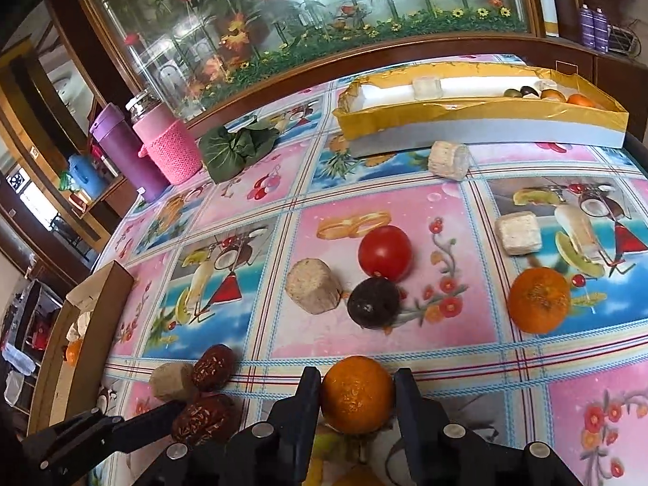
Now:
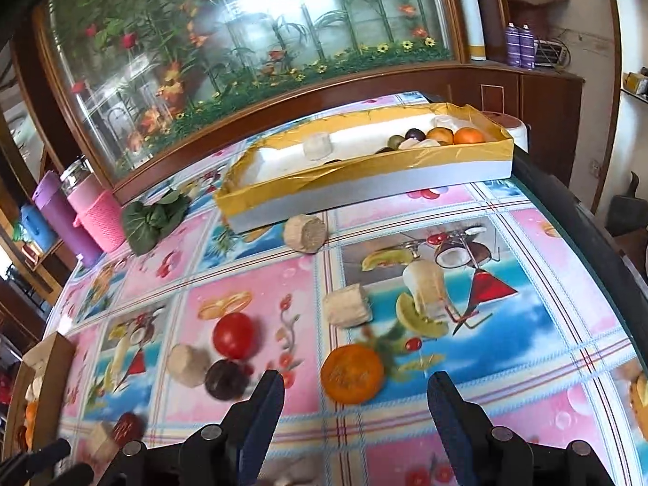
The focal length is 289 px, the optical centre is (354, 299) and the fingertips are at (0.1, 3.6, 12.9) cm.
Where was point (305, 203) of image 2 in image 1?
[439, 134]
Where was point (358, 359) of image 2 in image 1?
[557, 282]
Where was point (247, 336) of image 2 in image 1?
[405, 254]
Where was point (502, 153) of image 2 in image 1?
[619, 124]
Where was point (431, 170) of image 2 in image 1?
[561, 125]
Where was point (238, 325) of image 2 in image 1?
[396, 240]
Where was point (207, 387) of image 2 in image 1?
[355, 310]
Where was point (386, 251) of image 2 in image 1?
[533, 190]
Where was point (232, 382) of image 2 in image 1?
[390, 305]
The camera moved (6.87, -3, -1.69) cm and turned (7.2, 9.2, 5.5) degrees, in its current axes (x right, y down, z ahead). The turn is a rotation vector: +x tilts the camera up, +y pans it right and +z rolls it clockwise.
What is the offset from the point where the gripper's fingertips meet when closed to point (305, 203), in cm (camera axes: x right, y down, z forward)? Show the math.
Same point in image 1: (439, 134)
Lens distortion: too large to triangulate
Estimated depth ≈ 25.0 cm
Right of the camera ≈ -4.4 cm
Down from the camera ≈ -8.7 cm
From the fingertips = (right, down, depth) − fingertips = (-4.4, -8.7, 25.0) − (0.1, 3.6, 12.9) = (-4.5, -12.3, 12.1) cm
Between the fingers? no
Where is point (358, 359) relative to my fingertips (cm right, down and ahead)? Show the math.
Same point in image 1: (557, 282)
Lens distortion: too large to triangulate
Estimated depth ≈ 13.5 cm
Right of the camera = (x − centre x) × depth ÷ focal length = (358 − 354) × 13.5 ÷ 289 = 0.2 cm
Down from the camera = (y − centre y) × depth ÷ focal length = (359 − 299) × 13.5 ÷ 289 = 2.8 cm
From the fingertips = (right, down, depth) − fingertips = (0.2, 2.8, 13.5) − (0.1, 3.6, 12.9) = (0.1, -0.8, 0.6) cm
Between the fingers? maybe
